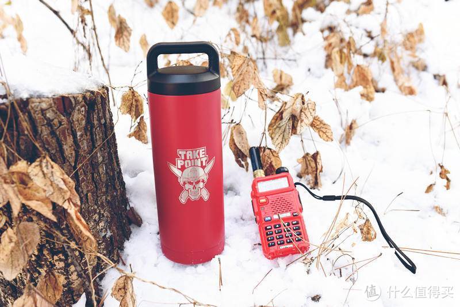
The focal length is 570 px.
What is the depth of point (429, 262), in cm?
67.5
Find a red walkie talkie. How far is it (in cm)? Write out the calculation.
Location: (277, 211)
Endpoints: (256, 147), (290, 254)
Apparent size = √((290 - 256)² + (254 - 147)²) = 112 px
Real size ≈ 13.1 cm
Distance = focal length · real size / apparent size = 570 · 13.1 / 112 = 66.7 cm
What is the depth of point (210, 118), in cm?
60.8
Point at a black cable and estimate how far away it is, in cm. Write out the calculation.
Location: (382, 230)
Endpoints: (296, 182), (416, 267)
Apparent size = √((416 - 296)² + (267 - 182)²) = 147 px
Real size ≈ 17.0 cm
Distance = focal length · real size / apparent size = 570 · 17.0 / 147 = 65.9 cm
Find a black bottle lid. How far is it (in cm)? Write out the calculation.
Location: (183, 73)
Endpoints: (147, 71), (218, 69)
Apparent size = √((218 - 147)² + (71 - 69)²) = 71 px
Real size ≈ 7.3 cm
Distance = focal length · real size / apparent size = 570 · 7.3 / 71 = 58.6 cm
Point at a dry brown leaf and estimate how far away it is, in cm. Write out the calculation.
Location: (61, 194)
Endpoints: (38, 159), (93, 246)
Apparent size = √((93 - 38)² + (246 - 159)²) = 103 px
Real size ≈ 9.3 cm
Distance = focal length · real size / apparent size = 570 · 9.3 / 103 = 51.5 cm
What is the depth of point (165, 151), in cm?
61.7
